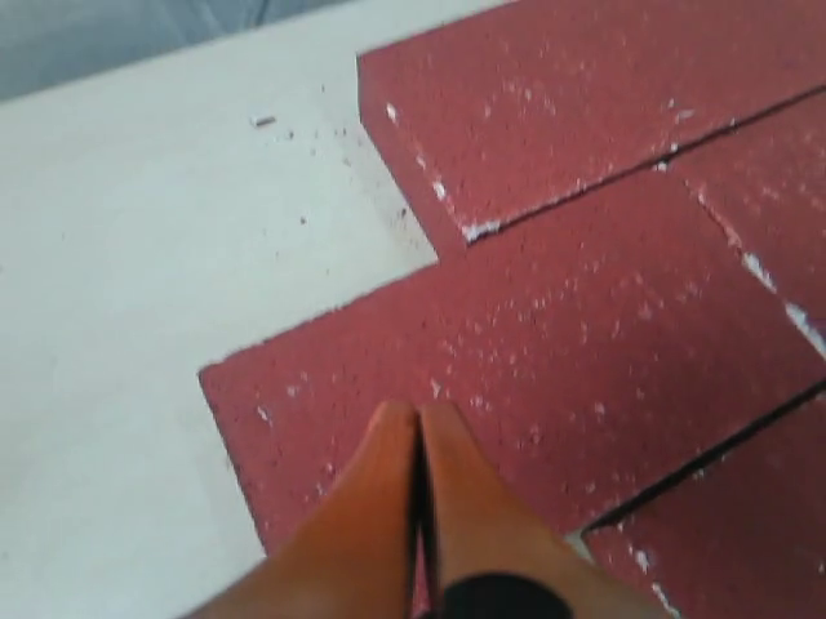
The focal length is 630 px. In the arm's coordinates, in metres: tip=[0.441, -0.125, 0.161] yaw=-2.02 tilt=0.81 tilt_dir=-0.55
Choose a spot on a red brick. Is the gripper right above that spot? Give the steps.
Red brick: at (525, 102)
Where the gripper would land: (378, 517)
Offset right in the image ≈ 0.073 m
Offset up in the image ≈ 0.204 m
Image right, in the arm's axes = (cos(yaw), sin(yaw)) = (cos(-2.02), sin(-2.02)) = (-0.434, -0.901)
Image up, in the arm's axes = (-sin(yaw), cos(yaw)) = (0.901, -0.434)
Move = offset right * image right + offset up * image up = 0.073 * (-0.434, -0.901) + 0.204 * (0.901, -0.434) = (0.152, -0.154) m
Target = tip + move = (0.441, -0.125) + (0.152, -0.154) = (0.593, -0.279) m
Length of the move = sqrt(0.152^2 + (-0.154)^2) = 0.216 m
Lined up (within 0.02 m)? 0.216 >= 0.02, so no
